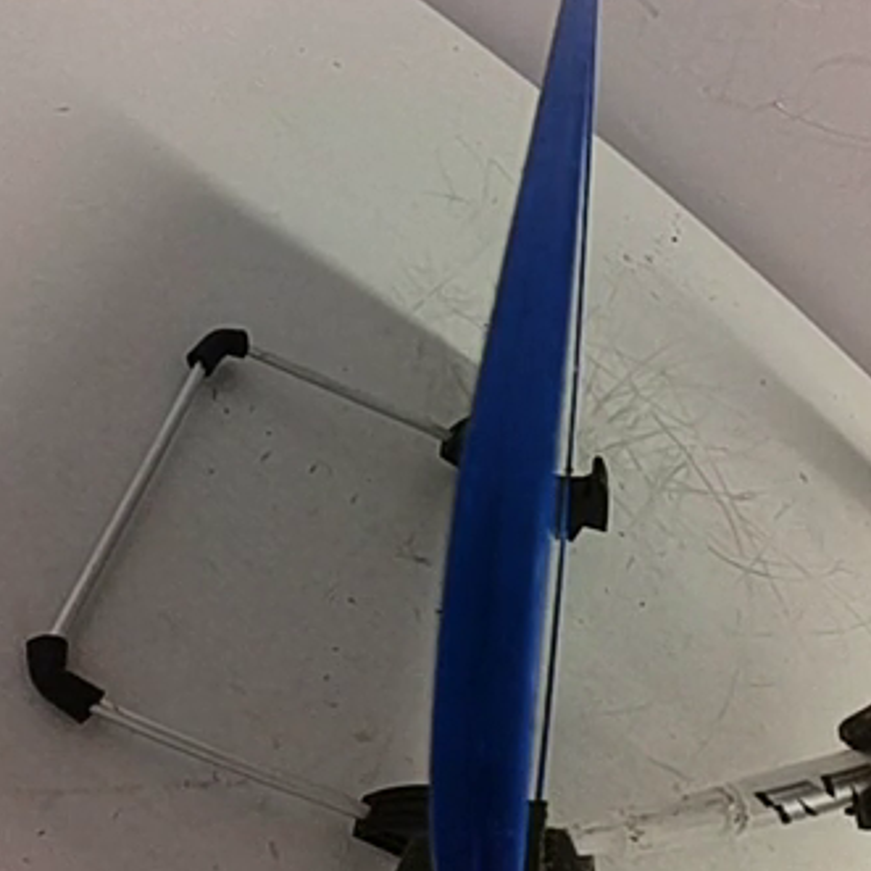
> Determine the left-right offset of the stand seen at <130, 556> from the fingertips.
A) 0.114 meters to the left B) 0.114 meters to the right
A
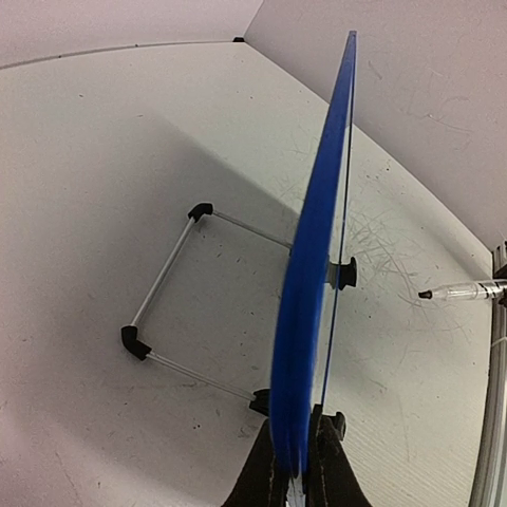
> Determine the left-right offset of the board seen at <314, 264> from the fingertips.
0.002 meters to the right
